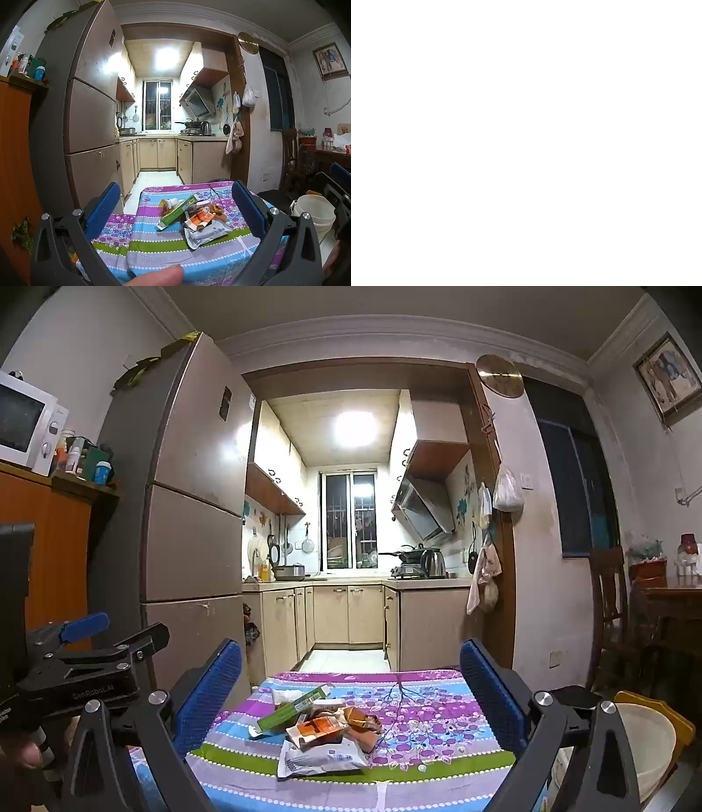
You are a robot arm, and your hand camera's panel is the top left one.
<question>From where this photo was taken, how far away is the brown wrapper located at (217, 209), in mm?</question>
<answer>Looks like 413 millimeters.</answer>
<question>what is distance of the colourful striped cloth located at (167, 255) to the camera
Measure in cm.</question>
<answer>That's 26.8 centimeters.</answer>
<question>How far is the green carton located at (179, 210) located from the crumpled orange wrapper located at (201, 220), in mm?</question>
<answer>They're about 83 millimeters apart.</answer>
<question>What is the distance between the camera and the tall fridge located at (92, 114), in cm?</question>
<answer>Somewhere near 62.5 centimeters.</answer>
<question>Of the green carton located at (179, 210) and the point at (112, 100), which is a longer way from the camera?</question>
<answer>That would be the point at (112, 100).</answer>
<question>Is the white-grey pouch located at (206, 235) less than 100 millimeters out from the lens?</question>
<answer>no</answer>
